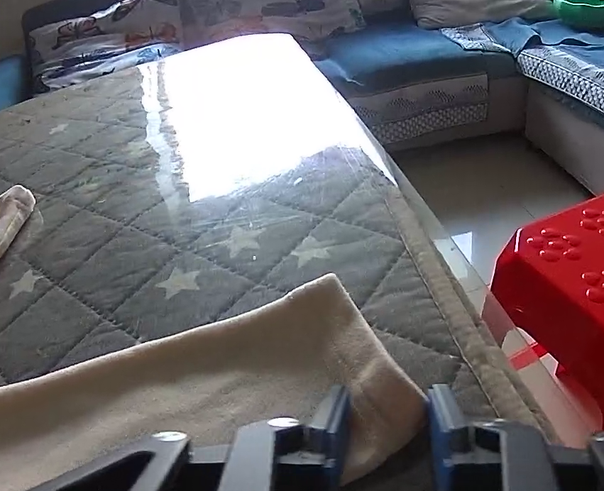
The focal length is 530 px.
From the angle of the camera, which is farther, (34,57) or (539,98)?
(34,57)

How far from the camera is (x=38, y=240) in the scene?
306mm

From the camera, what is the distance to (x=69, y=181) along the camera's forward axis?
0.369 meters

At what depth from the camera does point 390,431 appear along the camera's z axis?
14.7 centimetres

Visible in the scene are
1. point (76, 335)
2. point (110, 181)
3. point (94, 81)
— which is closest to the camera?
point (76, 335)

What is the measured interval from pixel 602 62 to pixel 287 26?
43.75 inches

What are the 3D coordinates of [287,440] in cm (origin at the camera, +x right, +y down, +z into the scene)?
(-0.4, 3.9, 10.1)

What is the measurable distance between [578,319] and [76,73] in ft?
5.761

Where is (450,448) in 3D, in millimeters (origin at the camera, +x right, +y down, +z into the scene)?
(29, 41, 98)

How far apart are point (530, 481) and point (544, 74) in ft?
5.301

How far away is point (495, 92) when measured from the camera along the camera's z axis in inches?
62.01

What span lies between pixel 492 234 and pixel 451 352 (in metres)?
1.226

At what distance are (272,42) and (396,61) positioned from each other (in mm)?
1044

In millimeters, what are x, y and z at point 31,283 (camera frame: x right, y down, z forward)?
(-153, 19, 268)

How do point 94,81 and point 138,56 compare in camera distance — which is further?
point 138,56

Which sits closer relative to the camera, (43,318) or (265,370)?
(265,370)

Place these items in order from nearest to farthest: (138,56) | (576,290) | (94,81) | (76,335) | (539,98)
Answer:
(76,335) < (576,290) < (94,81) < (539,98) < (138,56)

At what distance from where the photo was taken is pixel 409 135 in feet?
5.306

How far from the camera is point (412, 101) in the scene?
1.558 m

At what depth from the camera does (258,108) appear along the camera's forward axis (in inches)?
16.46

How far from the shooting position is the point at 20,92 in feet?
5.595

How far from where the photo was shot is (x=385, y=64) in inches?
59.90

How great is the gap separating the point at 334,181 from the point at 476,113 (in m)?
1.472
